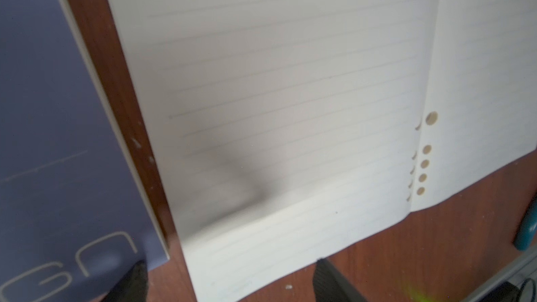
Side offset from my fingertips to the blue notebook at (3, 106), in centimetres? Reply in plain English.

To line the gripper up with the blue notebook at (3, 106), it needs to move 7.1 centimetres left.

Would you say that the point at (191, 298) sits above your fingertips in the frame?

No.

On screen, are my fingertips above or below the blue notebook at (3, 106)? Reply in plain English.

In the image, the fingertips are below the blue notebook at (3, 106).

